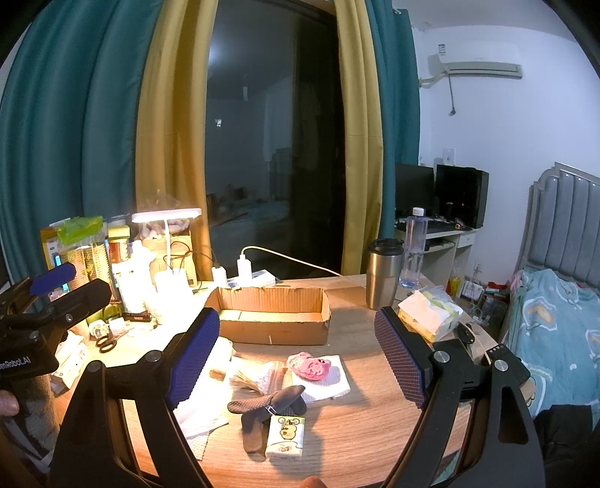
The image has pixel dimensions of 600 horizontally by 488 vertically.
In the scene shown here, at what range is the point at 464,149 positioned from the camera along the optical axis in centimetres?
149.0

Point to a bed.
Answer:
(555, 323)

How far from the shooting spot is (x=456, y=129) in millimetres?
1498

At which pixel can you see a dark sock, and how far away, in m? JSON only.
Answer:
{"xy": [268, 407], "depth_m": 0.266}

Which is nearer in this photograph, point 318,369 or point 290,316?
point 318,369

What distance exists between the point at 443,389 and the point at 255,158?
3.734ft

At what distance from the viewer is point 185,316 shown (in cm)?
51.2

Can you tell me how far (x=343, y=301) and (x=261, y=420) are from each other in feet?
1.269

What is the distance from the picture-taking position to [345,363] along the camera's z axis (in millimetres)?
381

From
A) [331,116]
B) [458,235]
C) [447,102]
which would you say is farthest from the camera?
[447,102]

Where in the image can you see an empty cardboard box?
[272,317]

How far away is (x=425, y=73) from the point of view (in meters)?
1.519

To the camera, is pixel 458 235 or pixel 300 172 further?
pixel 458 235

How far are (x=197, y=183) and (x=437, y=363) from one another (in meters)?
0.726

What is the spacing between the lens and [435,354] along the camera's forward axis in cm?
7.2

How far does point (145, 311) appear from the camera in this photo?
491mm

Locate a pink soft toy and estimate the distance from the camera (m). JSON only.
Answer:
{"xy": [310, 366], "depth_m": 0.339}

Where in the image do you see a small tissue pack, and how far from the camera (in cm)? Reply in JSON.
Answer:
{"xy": [286, 437], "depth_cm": 22.0}

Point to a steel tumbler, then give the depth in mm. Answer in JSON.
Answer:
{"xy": [383, 274], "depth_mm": 494}

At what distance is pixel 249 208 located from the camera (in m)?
1.095

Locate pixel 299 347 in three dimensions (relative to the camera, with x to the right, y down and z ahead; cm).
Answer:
(0.5, 20.3, 42.9)

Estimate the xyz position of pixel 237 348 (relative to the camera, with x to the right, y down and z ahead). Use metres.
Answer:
(-0.119, 0.207, 0.422)

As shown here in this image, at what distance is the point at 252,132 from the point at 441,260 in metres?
1.467
